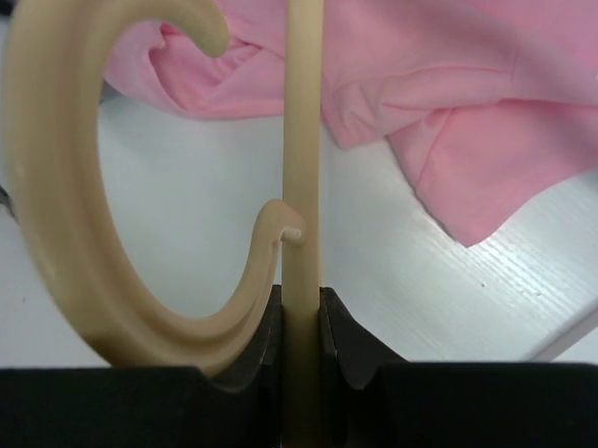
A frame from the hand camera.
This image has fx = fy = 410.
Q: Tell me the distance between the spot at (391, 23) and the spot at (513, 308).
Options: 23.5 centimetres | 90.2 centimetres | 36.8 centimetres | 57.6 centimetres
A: 23.5 centimetres
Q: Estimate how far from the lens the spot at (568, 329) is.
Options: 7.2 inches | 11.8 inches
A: 11.8 inches
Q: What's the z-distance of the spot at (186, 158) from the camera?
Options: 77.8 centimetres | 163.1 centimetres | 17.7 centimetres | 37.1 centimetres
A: 37.1 centimetres
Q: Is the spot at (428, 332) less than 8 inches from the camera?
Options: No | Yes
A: No
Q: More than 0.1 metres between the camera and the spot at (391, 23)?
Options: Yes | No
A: Yes
